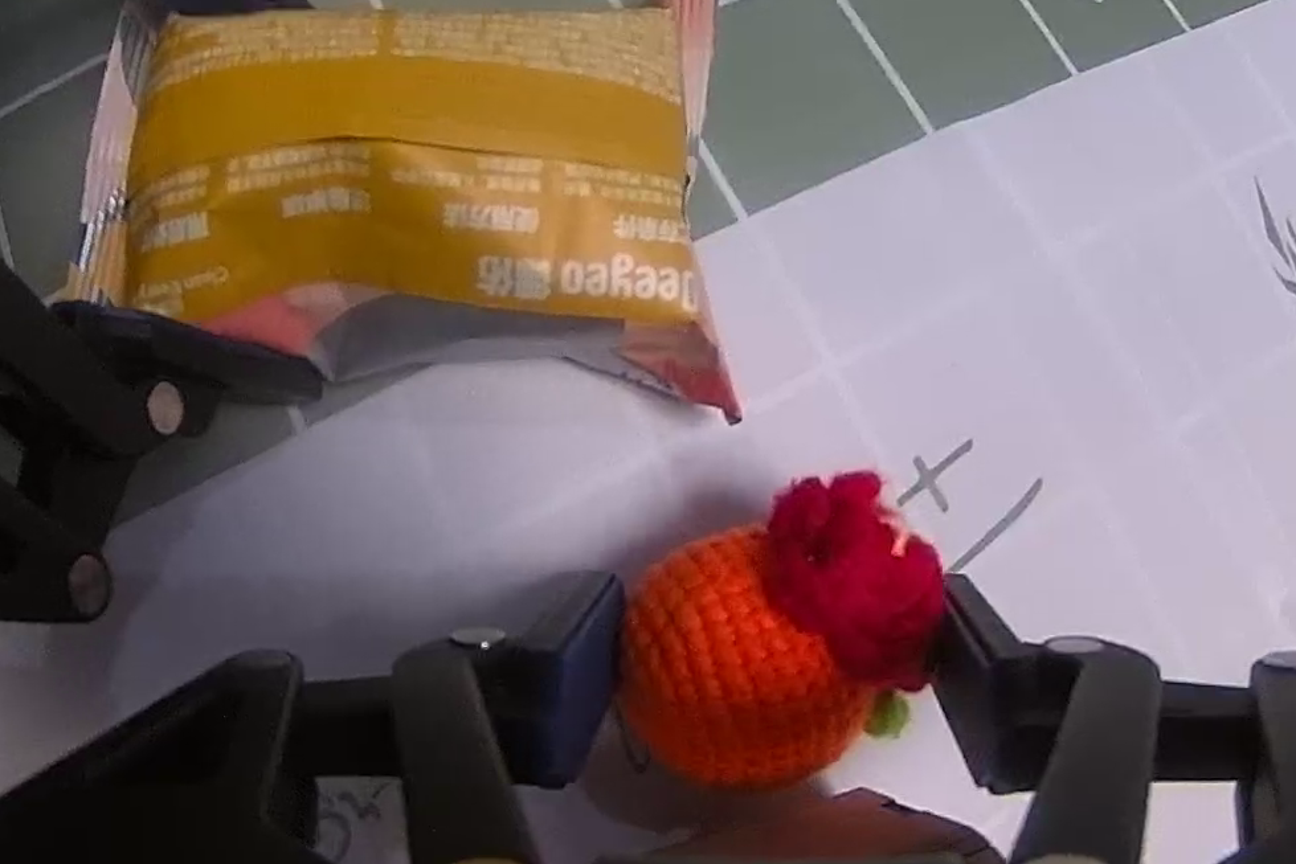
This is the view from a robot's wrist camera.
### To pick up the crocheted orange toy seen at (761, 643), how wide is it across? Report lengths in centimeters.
It's about 4.7 cm across.

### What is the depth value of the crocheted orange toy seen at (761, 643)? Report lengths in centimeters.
12.2 cm, roughly.

